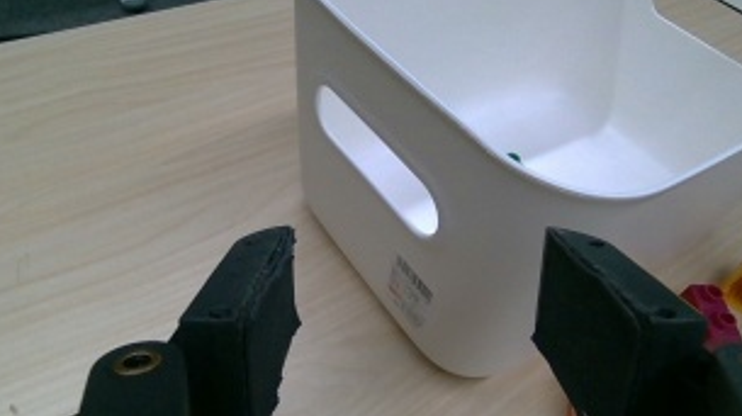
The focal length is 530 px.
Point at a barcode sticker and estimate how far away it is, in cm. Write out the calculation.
Location: (407, 288)
Edge pixels: (391, 271), (427, 314)
Size in the image = √((427 − 391)² + (314 − 271)²) = 56 px
Actual size ≈ 2.6 cm
Distance = focal length × actual size ÷ size in the image = 530 × 2.6 ÷ 56 = 24.6 cm
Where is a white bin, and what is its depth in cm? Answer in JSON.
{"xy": [482, 54], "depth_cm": 35.1}
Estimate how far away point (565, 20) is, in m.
0.366
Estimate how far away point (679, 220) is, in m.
0.210
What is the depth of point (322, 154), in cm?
25.7
